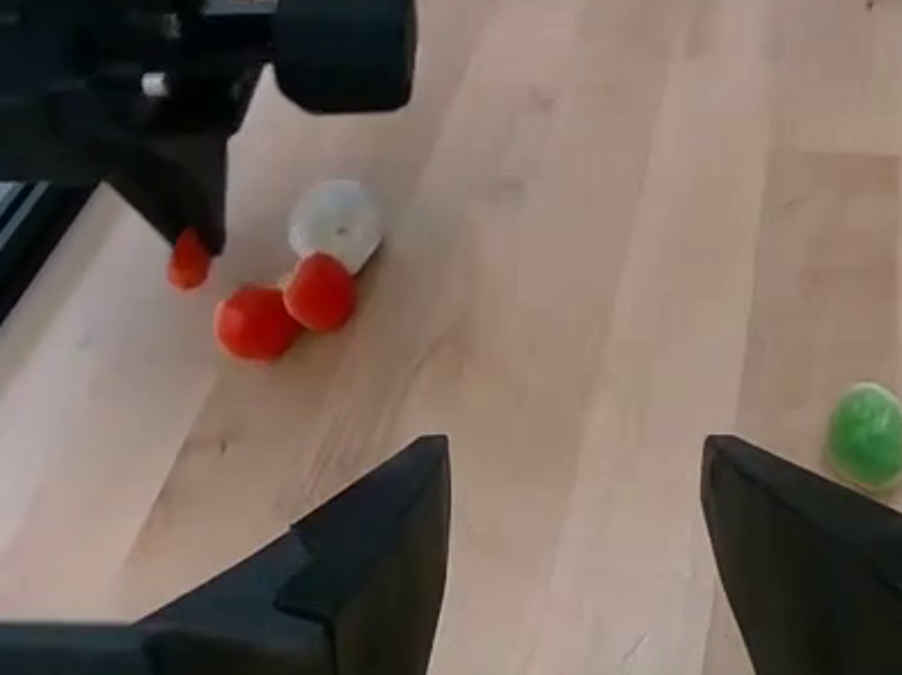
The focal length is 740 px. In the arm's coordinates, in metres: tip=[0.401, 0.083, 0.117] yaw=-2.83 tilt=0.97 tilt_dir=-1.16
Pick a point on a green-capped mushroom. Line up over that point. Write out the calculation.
Green-capped mushroom: at (880, 433)
Where the gripper would land: (613, 666)
Error right in the picture ≈ 0.079 m
Error up in the picture ≈ 0.053 m
Picture right, in the arm's axes = (cos(yaw), sin(yaw)) = (cos(-2.83), sin(-2.83)) = (-0.952, -0.307)
Picture up, in the arm's axes = (-sin(yaw), cos(yaw)) = (0.307, -0.952)
Move = error right × picture right + error up × picture up = 0.079 × (-0.952, -0.307) + 0.053 × (0.307, -0.952) = (-0.059, -0.075) m
Target = tip + move = (0.401, 0.083) + (-0.059, -0.075) = (0.342, 0.008) m
Distance to move = √((-0.059)² + (-0.075)²) = 0.095 m
Lined up to begin with (within 0.02 m)? 0.095 ≥ 0.02, so no
